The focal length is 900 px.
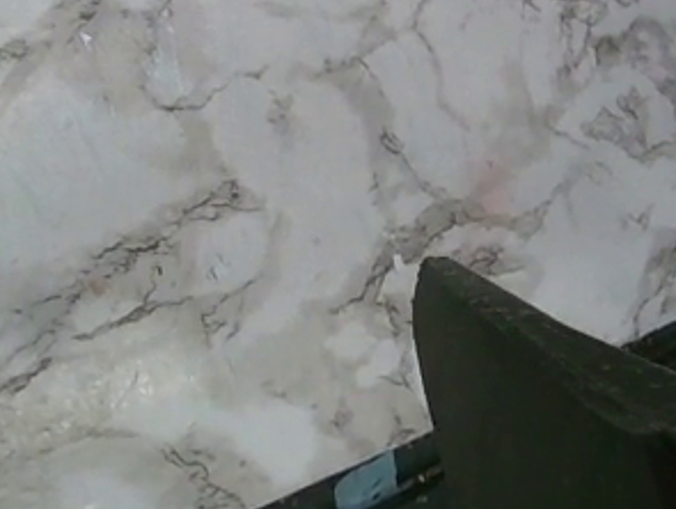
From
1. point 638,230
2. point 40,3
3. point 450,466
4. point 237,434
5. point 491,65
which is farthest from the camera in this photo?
point 638,230

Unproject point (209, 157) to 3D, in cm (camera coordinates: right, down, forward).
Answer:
(-4.7, -3.6, 32.5)

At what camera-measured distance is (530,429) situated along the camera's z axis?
0.349 feet

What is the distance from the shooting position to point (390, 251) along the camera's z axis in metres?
0.388

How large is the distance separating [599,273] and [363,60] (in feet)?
0.619

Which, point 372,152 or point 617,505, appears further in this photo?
point 372,152

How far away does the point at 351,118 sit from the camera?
1.236 ft

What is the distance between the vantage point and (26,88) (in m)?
0.275

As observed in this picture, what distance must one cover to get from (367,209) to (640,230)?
0.210m

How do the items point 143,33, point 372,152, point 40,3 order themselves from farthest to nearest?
point 372,152, point 143,33, point 40,3

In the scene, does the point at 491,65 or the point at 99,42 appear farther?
the point at 491,65

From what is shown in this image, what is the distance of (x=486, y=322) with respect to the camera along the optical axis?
0.119 metres

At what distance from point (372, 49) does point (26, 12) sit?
161mm

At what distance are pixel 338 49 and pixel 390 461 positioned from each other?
0.171 m

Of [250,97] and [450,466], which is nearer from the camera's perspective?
[450,466]

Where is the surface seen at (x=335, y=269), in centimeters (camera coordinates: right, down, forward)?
(-0.2, 0.5, 36.5)

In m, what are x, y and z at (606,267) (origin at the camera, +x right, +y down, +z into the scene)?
(0.137, 0.005, 0.499)

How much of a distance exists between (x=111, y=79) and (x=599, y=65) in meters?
0.309

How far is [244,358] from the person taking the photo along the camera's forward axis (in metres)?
0.332

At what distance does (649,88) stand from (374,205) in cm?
24.3

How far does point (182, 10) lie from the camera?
32.0cm

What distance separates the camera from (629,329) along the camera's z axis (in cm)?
51.0

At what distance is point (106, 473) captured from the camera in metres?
0.290
